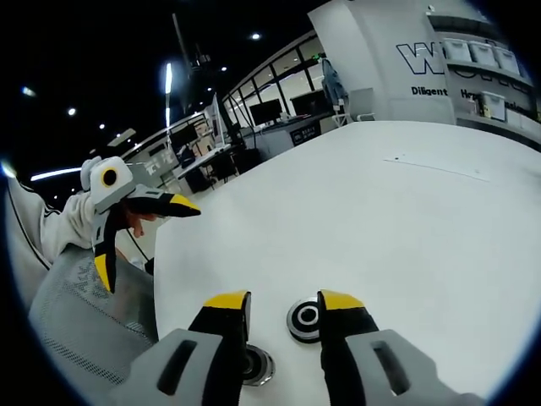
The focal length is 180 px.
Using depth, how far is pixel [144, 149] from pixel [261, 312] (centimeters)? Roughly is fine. 633 cm
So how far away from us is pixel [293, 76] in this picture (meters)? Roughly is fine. 3.17 m
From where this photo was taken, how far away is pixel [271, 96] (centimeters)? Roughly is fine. 396 cm
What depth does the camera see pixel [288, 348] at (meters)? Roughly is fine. 0.12 m
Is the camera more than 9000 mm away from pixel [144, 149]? No
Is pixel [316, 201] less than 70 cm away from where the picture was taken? Yes
